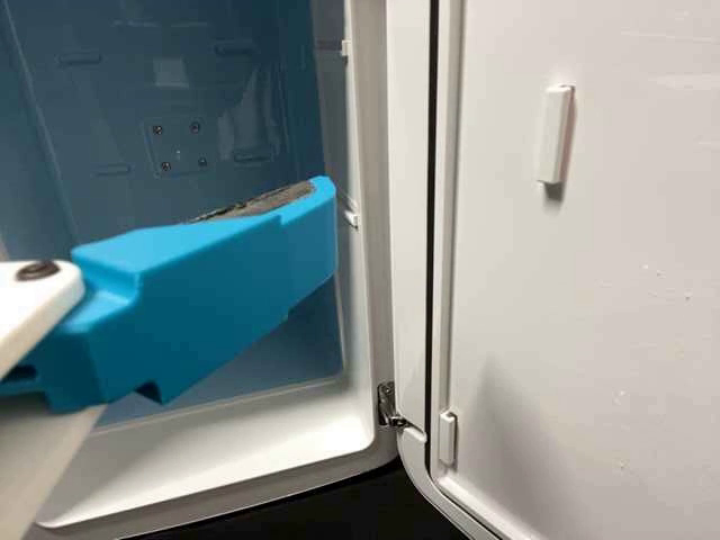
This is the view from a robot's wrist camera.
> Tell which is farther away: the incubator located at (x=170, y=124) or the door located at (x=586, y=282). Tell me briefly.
The incubator, I'd say.
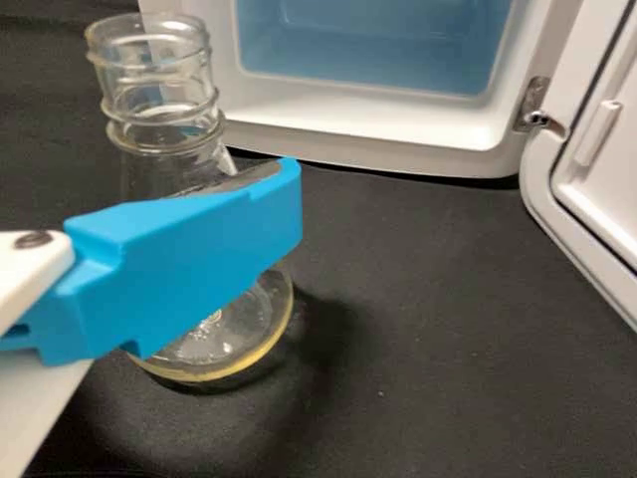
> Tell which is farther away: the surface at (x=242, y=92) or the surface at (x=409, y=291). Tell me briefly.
The surface at (x=242, y=92), I'd say.
